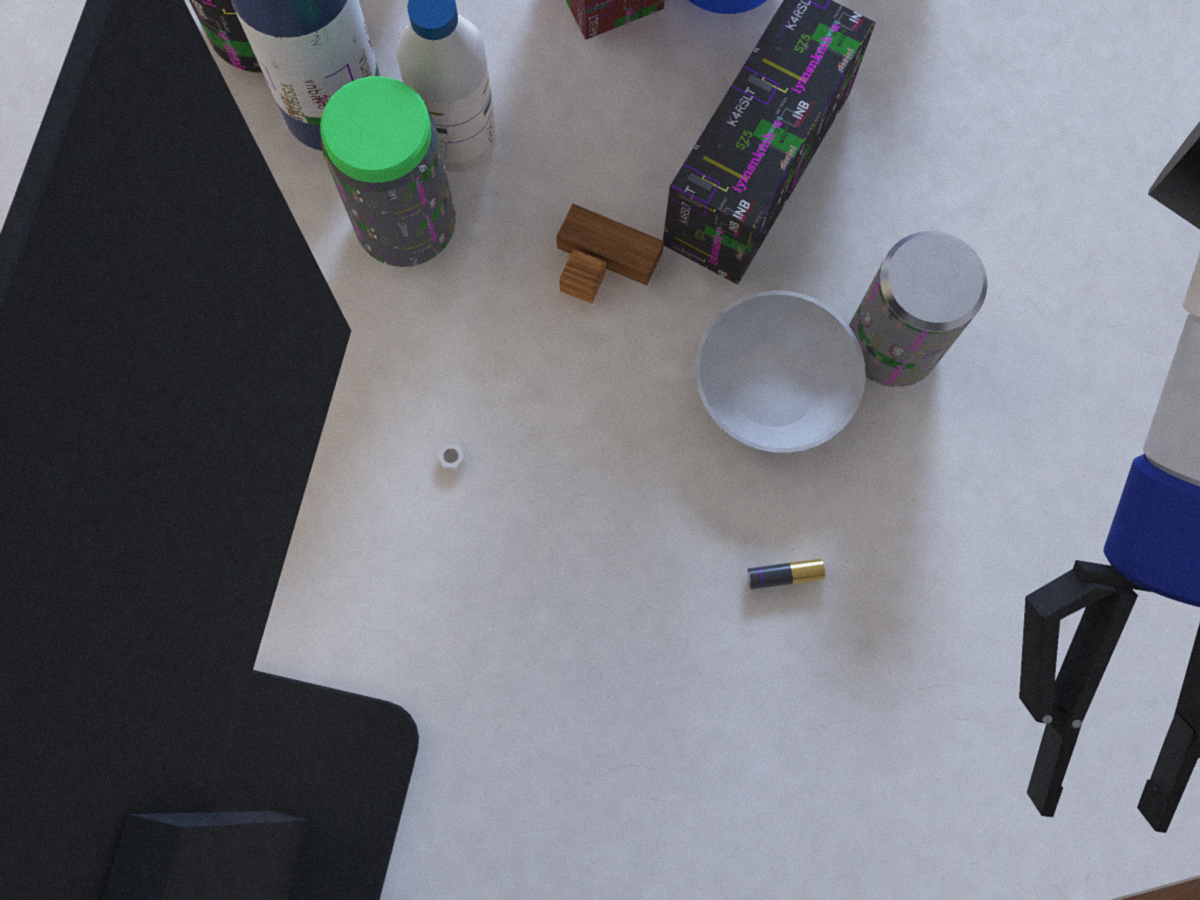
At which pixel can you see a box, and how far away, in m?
(764,134), 0.872 m

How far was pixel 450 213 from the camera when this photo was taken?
0.924m

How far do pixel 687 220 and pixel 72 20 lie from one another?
0.492m

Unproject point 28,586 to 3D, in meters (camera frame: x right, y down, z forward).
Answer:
(-0.189, 0.045, 0.443)

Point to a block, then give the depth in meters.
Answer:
(610,243), 0.933 meters

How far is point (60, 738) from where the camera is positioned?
0.496m

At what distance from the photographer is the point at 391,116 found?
819 millimetres

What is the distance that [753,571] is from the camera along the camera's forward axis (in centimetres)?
88.2

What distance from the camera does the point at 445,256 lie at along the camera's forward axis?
952 millimetres

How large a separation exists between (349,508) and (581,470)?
6.26 inches

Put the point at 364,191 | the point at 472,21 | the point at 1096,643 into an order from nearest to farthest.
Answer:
the point at 1096,643 → the point at 364,191 → the point at 472,21

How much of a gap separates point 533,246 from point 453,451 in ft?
0.525

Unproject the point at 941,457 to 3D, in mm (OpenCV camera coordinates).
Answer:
(234, 5, 916)

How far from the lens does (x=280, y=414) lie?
0.683 metres

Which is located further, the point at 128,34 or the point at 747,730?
the point at 747,730

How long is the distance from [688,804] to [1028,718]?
9.01 inches

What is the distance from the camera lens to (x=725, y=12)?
100.1cm

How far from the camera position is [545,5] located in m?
1.004

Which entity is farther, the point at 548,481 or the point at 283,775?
the point at 548,481
